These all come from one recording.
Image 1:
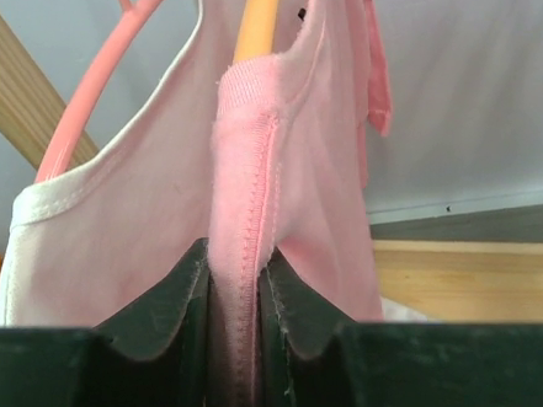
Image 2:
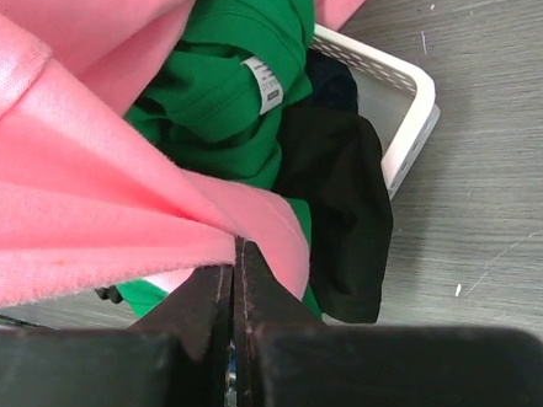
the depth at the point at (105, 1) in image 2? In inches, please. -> 7.3 in
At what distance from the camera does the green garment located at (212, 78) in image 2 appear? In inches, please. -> 9.3 in
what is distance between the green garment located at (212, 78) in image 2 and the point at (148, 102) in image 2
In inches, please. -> 1.5 in
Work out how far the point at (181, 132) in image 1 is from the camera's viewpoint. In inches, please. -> 9.4 in
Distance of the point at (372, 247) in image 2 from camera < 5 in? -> nope
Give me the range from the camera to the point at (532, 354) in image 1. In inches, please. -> 1.4 in
